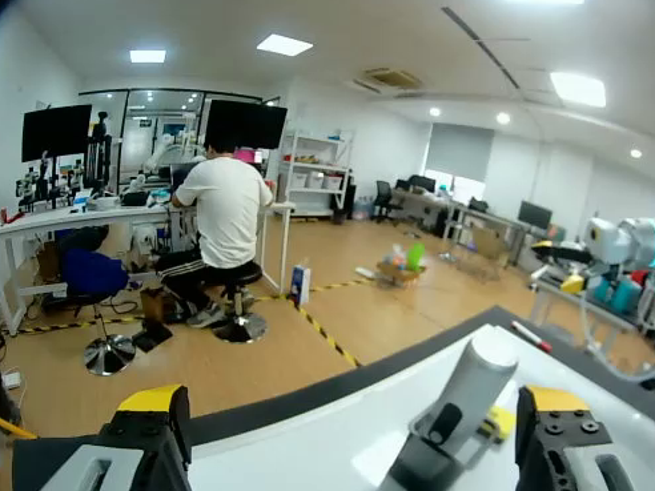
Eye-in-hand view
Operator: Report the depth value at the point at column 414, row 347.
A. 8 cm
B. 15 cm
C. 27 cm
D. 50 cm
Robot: D. 50 cm
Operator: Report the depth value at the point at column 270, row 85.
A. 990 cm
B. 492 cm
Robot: B. 492 cm
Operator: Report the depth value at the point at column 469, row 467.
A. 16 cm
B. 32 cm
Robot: A. 16 cm
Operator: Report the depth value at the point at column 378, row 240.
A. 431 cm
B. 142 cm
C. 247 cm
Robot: A. 431 cm
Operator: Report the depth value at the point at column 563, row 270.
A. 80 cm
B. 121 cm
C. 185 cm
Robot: B. 121 cm
